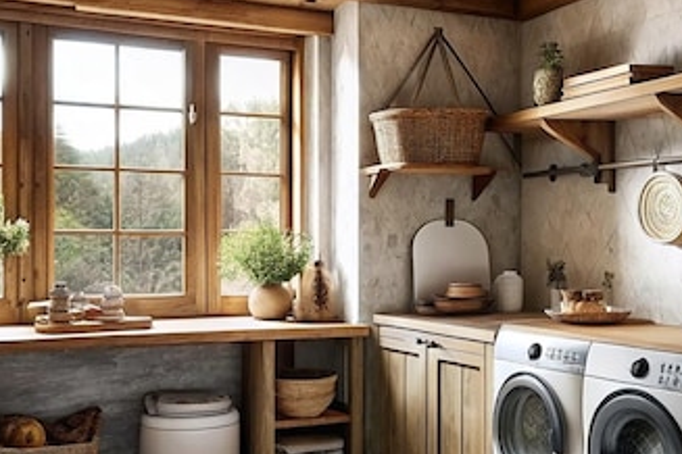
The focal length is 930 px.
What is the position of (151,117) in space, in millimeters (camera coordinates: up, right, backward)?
(512, -889, -4427)

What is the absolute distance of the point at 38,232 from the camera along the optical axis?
4.17 meters

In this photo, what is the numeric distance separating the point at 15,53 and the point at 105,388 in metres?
1.54

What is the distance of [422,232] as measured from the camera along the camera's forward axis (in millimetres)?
4435

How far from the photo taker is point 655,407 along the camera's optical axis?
2.85 meters

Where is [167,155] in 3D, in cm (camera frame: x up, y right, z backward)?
(34, -82, -445)

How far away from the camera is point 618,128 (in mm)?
4021

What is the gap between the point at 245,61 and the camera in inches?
183

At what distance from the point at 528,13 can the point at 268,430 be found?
2341 millimetres

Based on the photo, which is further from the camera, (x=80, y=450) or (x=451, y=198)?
(x=451, y=198)

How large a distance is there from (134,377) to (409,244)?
142 centimetres

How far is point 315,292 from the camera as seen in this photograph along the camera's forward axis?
4.32 metres

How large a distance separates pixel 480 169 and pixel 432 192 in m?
0.31

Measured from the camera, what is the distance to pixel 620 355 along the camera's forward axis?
3.03 m

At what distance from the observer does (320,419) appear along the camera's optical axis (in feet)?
13.7

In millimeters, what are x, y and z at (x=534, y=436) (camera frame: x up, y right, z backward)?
(-779, 721, -3419)

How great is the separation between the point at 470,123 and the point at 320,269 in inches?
37.8

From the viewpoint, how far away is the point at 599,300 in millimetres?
3609

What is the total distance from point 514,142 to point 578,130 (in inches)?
25.5

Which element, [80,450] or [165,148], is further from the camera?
[165,148]
